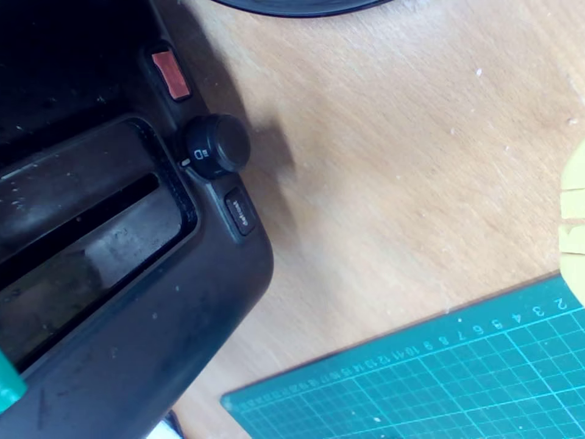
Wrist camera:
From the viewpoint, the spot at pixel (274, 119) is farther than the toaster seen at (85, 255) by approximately 102 mm.
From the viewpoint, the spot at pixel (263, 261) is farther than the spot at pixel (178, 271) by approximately 64 mm.
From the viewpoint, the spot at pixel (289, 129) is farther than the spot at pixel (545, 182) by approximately 63 mm.
